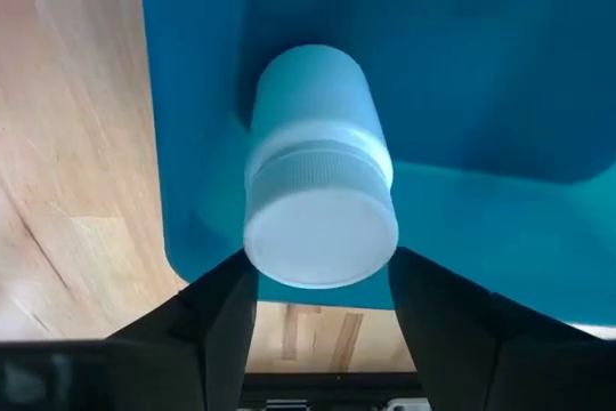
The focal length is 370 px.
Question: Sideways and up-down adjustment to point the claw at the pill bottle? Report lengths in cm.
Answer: left 0.6 cm / up 3.2 cm

